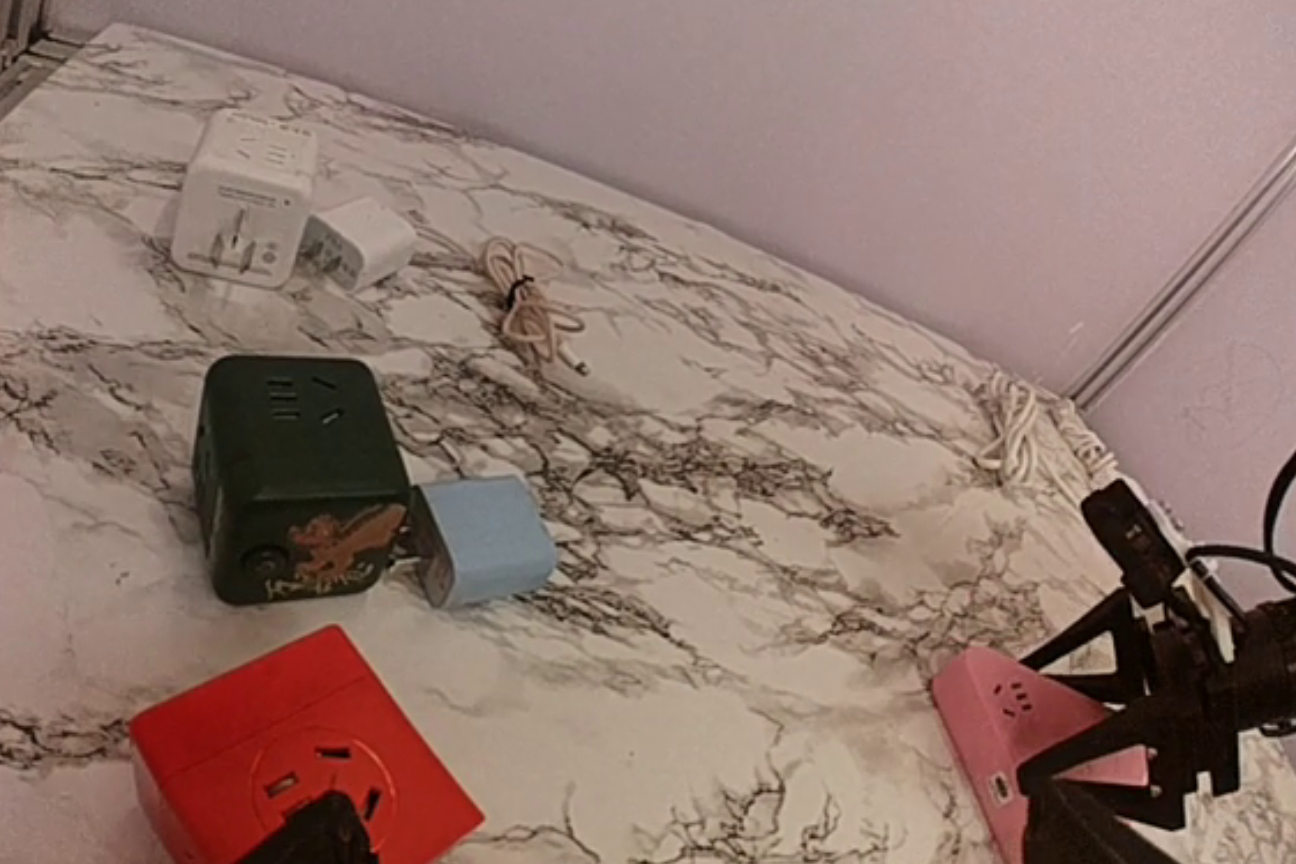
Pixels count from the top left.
Would cropping away the right half of this picture keep the red cube socket in view? Answer in JSON.
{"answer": "yes"}
Sliding a ruler held flat across the picture from its bottom edge upward, which of the red cube socket or the light blue adapter at (486, 541) does the ruler reach first? Answer in JSON.
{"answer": "the red cube socket"}
Judging sizes from this photo as if everything were the same distance away, would you underestimate or overestimate the size of the small white adapter at (363, 239) relative to the dark green cube at (294, 472)? Answer in JSON.
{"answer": "underestimate"}
If a vertical line is drawn on the image halfway between the light blue adapter at (486, 541) and the white cube adapter at (243, 197), is the light blue adapter at (486, 541) to its left or right? Answer in JSON.
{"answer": "right"}
In the horizontal range covered by the red cube socket and the light blue adapter at (486, 541), is the red cube socket at the left or right end? Answer in JSON.
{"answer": "left"}
Which way does the white cube adapter at (243, 197) travel if it's shoved outward, away from the photo's middle, right or left? Answer in JSON.
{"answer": "left"}
